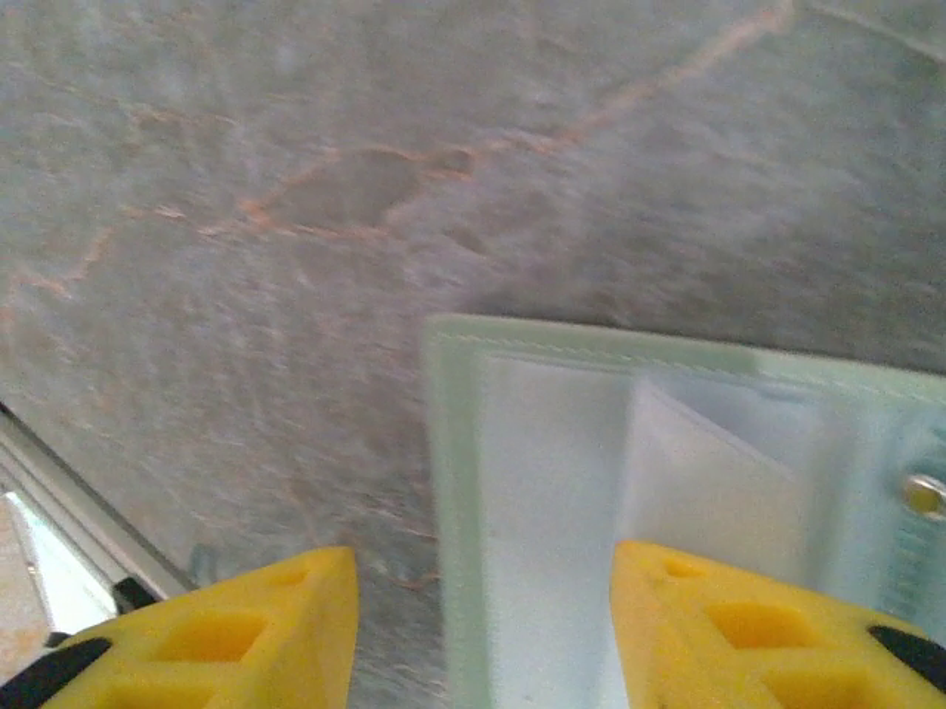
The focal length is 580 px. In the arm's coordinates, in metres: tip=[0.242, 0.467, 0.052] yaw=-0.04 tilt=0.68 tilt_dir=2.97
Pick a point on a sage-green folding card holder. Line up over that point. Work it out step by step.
Sage-green folding card holder: at (580, 439)
Going straight down, the gripper lands at: (566, 491)
Error right in the picture ≈ 0.003 m
Error up in the picture ≈ 0.012 m
Picture right, in the arm's axes = (cos(yaw), sin(yaw)) = (cos(-0.04), sin(-0.04)) = (0.999, -0.040)
Picture up, in the arm's axes = (-sin(yaw), cos(yaw)) = (0.040, 0.999)
Move = error right · picture right + error up · picture up = 0.003 · (0.999, -0.040) + 0.012 · (0.040, 0.999) = (0.003, 0.012) m
Goal = tip + move = (0.242, 0.467) + (0.003, 0.012) = (0.245, 0.479) m
Distance to move = √(0.003² + 0.012²) = 0.012 m
Lined up already (within 0.02 m)? 0.012 < 0.02, so yes
